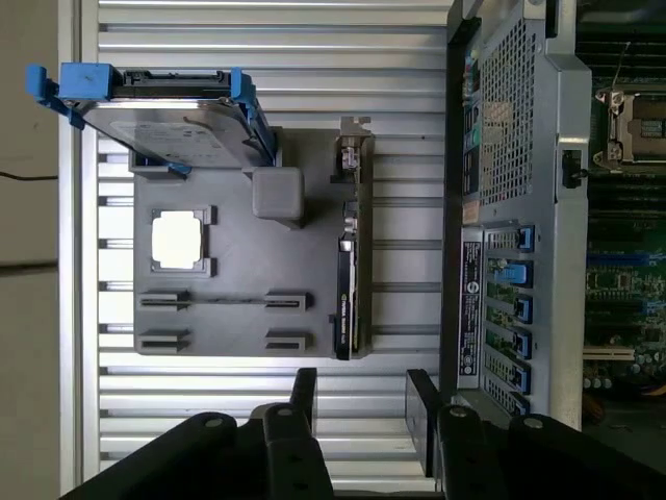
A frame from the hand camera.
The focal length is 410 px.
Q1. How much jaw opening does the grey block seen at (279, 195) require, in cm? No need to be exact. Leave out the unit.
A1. 3

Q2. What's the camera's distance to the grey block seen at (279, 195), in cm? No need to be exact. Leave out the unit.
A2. 23

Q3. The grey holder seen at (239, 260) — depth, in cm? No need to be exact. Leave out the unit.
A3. 37

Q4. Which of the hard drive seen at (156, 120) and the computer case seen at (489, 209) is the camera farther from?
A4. computer case

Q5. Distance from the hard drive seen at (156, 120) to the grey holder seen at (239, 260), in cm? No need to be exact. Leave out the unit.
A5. 16

